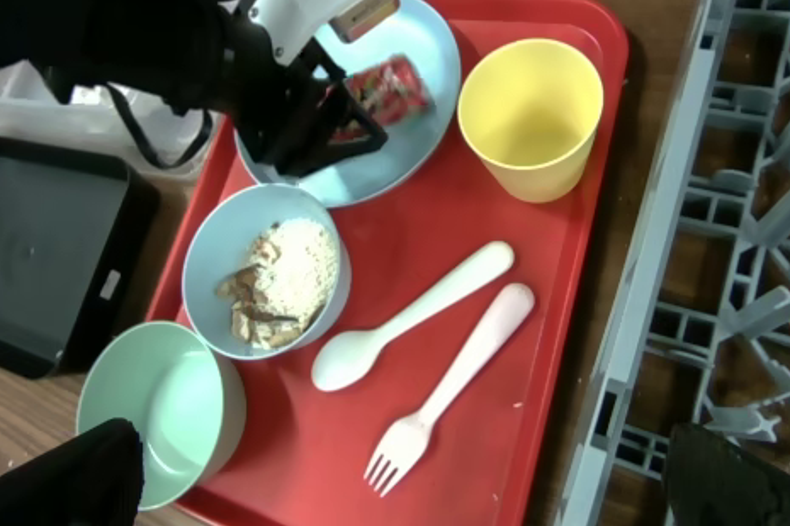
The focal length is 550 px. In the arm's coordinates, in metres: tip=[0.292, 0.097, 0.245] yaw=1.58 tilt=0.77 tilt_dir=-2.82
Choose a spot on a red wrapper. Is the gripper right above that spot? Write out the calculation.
Red wrapper: at (386, 87)
Where the gripper would land: (525, 427)
Error right in the image ≈ -0.080 m
Error up in the image ≈ 0.229 m
Image right, in the arm's axes = (cos(yaw), sin(yaw)) = (cos(1.58), sin(1.58)) = (-0.009, 1.000)
Image up, in the arm's axes = (-sin(yaw), cos(yaw)) = (-1.000, -0.009)
Move = error right · image right + error up · image up = -0.080 · (-0.009, 1.000) + 0.229 · (-1.000, -0.009) = (-0.228, -0.082) m
Goal = tip + move = (0.292, 0.097) + (-0.228, -0.082) = (0.064, 0.015) m
Length of the move = √((-0.228)² + (-0.082)²) = 0.242 m
Lined up (within 0.02 m)? 0.242 ≥ 0.02, so no
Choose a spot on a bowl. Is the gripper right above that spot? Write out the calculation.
Bowl: at (163, 384)
Where the gripper would land: (525, 427)
Error right in the image ≈ -0.265 m
Error up in the image ≈ 0.028 m
Image right, in the arm's axes = (cos(yaw), sin(yaw)) = (cos(1.58), sin(1.58)) = (-0.009, 1.000)
Image up, in the arm's axes = (-sin(yaw), cos(yaw)) = (-1.000, -0.009)
Move = error right · image right + error up · image up = -0.265 · (-0.009, 1.000) + 0.028 · (-1.000, -0.009) = (-0.026, -0.265) m
Goal = tip + move = (0.292, 0.097) + (-0.026, -0.265) = (0.266, -0.168) m
Length of the move = √((-0.026)² + (-0.265)²) = 0.266 m
Lined up (within 0.02 m)? 0.266 ≥ 0.02, so no
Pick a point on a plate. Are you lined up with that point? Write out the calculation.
Plate: at (413, 34)
Where the gripper would land: (525, 427)
Error right in the image ≈ -0.066 m
Error up in the image ≈ 0.288 m
Image right, in the arm's axes = (cos(yaw), sin(yaw)) = (cos(1.58), sin(1.58)) = (-0.009, 1.000)
Image up, in the arm's axes = (-sin(yaw), cos(yaw)) = (-1.000, -0.009)
Move = error right · image right + error up · image up = -0.066 · (-0.009, 1.000) + 0.288 · (-1.000, -0.009) = (-0.287, -0.069) m
Goal = tip + move = (0.292, 0.097) + (-0.287, -0.069) = (0.005, 0.028) m
Length of the move = √((-0.287)² + (-0.069)²) = 0.295 m
Lined up (within 0.02 m)? 0.295 ≥ 0.02, so no
